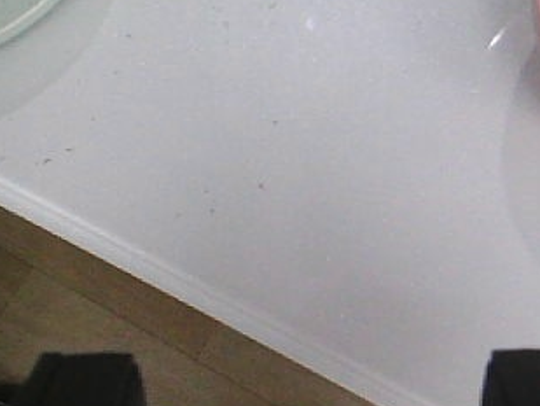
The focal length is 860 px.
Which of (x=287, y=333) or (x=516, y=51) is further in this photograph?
(x=516, y=51)

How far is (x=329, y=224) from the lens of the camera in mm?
332

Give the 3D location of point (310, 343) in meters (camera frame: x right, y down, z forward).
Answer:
(0.015, 0.052, 0.320)

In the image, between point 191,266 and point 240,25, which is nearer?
point 191,266

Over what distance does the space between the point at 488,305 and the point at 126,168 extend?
0.489 feet

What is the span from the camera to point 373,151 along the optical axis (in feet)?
1.115

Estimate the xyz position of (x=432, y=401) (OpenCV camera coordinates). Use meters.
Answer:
(0.059, 0.072, 0.312)

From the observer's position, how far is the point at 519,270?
32.4 cm

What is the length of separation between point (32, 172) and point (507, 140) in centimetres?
18.8

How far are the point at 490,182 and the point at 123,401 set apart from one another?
24.9 cm

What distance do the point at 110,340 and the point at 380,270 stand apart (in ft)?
2.709

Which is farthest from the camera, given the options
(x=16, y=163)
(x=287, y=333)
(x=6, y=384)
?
(x=6, y=384)

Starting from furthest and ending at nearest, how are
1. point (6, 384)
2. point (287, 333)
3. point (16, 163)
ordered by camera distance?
point (6, 384) → point (16, 163) → point (287, 333)

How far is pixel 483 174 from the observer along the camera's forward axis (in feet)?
1.099

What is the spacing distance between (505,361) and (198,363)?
3.267 ft

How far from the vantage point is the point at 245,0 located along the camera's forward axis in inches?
14.20

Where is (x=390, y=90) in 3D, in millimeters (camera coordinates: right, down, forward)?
(49, -46, 347)

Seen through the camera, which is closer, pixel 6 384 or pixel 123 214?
pixel 123 214

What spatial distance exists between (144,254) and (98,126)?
56 millimetres

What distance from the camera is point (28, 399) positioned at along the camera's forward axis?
10.9cm

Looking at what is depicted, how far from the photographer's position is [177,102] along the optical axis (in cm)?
34.9

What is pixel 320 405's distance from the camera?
1.061 meters

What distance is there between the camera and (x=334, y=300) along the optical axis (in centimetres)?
32.4
